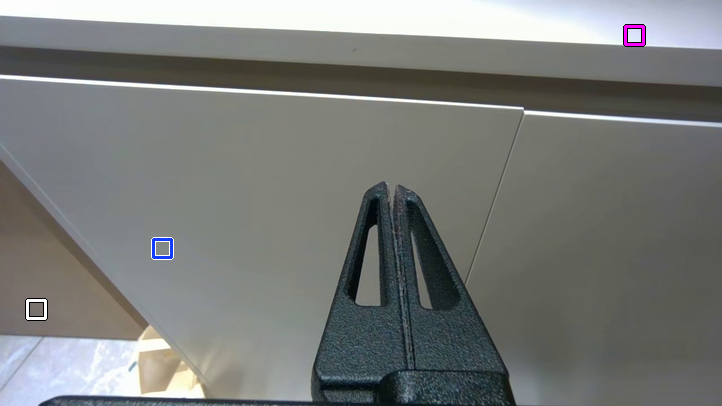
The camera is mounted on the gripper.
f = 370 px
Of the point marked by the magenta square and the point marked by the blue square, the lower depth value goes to the point marked by the magenta square.
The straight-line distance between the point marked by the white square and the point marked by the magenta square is 1.300 m.
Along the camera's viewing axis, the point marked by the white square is 0.942 m out.
